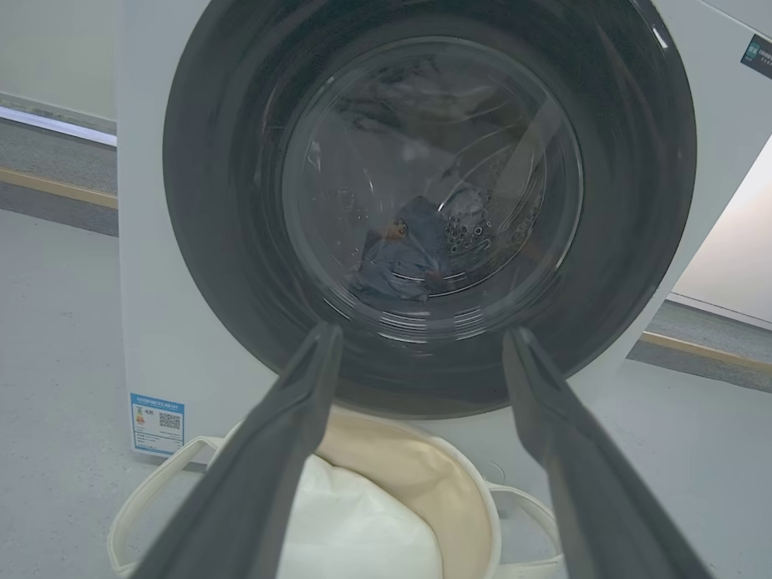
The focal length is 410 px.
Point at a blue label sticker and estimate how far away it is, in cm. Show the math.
Location: (157, 416)
Endpoints: (132, 424), (184, 424)
Size in the image = 184 - 132 = 52 px
True size ~ 7.5 cm
Depth = focal length * true size / size in the image = 410 * 7.5 / 52 = 59.1 cm
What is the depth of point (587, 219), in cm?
43.2
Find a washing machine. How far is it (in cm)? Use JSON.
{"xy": [429, 172], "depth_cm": 44.4}
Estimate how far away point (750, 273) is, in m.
1.55
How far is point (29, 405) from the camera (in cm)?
62.8
